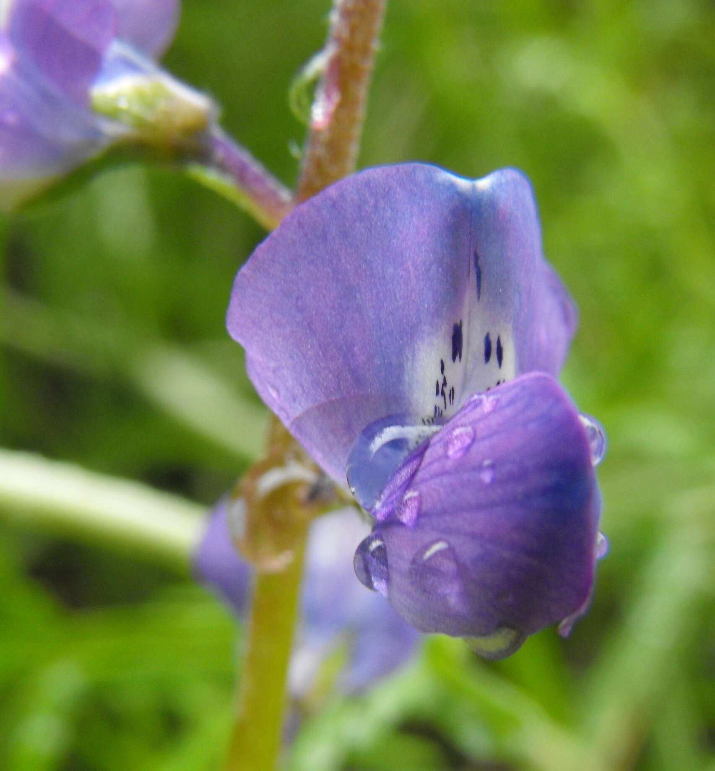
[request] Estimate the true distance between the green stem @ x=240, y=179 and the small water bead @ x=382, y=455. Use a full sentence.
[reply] The small water bead @ x=382, y=455 lies at a distance from the green stem @ x=240, y=179 of about 1.0 centimeters.
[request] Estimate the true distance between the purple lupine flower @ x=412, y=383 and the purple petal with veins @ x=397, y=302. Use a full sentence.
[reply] The purple petal with veins @ x=397, y=302 lies at a distance from the purple lupine flower @ x=412, y=383 of about 0.2 centimeters.
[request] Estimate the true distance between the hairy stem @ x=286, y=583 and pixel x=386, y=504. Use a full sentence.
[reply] Pixel x=386, y=504 lies at a distance from the hairy stem @ x=286, y=583 of about 0.8 centimeters.
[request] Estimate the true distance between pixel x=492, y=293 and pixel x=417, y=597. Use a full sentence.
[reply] Pixel x=417, y=597 lies at a distance from pixel x=492, y=293 of about 0.8 centimeters.
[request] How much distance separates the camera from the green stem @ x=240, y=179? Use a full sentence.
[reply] The green stem @ x=240, y=179 appears at a camera distance of 4.0 centimeters.
